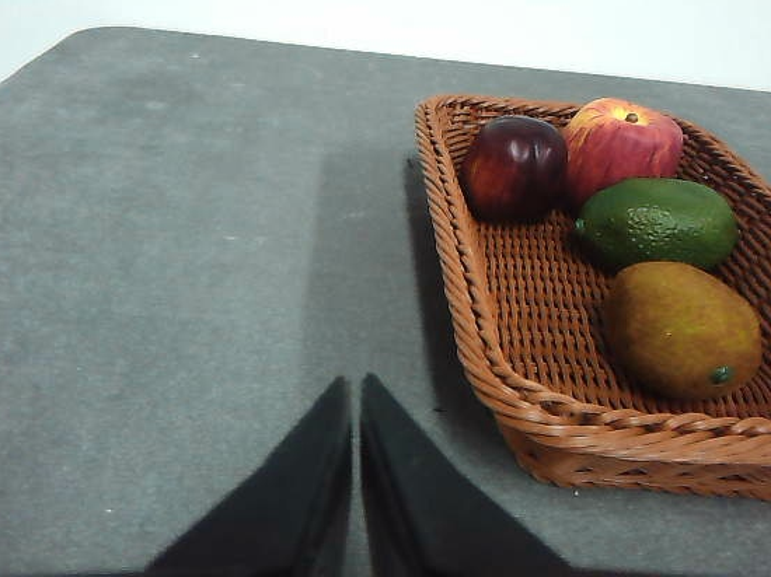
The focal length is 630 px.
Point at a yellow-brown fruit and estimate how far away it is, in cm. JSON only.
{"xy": [680, 327], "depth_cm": 25.5}
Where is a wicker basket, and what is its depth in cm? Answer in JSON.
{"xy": [459, 268], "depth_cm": 26.4}
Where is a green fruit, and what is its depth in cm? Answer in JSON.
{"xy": [656, 224], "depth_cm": 32.7}
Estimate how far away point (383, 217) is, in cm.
40.5
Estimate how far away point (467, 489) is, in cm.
8.2
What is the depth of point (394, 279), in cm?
35.0
